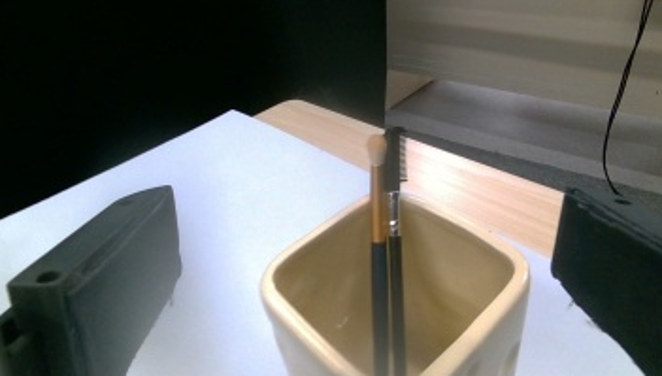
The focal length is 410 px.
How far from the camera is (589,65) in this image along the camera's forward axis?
1.174 meters

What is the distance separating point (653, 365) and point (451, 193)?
12.82 inches

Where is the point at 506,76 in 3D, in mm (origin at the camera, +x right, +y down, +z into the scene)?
(591, -375, 1365)

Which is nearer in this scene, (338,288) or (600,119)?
(338,288)

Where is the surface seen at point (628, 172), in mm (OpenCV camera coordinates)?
(968, -49, 1323)

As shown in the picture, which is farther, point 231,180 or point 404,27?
point 404,27

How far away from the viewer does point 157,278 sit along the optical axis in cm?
8.3

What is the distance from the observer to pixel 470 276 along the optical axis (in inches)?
7.15

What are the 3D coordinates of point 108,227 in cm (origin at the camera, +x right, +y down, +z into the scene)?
(-4.0, 0.7, 7.4)

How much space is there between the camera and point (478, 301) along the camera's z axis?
0.606 feet

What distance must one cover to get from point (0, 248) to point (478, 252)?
442 millimetres

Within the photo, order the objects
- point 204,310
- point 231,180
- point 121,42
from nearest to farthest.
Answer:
1. point 204,310
2. point 231,180
3. point 121,42

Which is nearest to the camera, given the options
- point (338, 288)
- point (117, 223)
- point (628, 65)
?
point (117, 223)

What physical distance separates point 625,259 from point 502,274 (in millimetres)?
89

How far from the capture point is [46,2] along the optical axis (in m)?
0.711

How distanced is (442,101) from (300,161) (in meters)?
1.619

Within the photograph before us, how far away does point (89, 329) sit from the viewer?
0.205 ft

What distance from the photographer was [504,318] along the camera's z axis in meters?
0.137

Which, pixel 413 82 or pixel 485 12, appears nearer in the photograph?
pixel 485 12

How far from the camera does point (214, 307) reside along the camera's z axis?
0.975 ft

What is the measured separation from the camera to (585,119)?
62.52 inches

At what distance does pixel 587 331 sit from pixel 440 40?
1397 mm

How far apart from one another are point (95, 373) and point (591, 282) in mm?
93
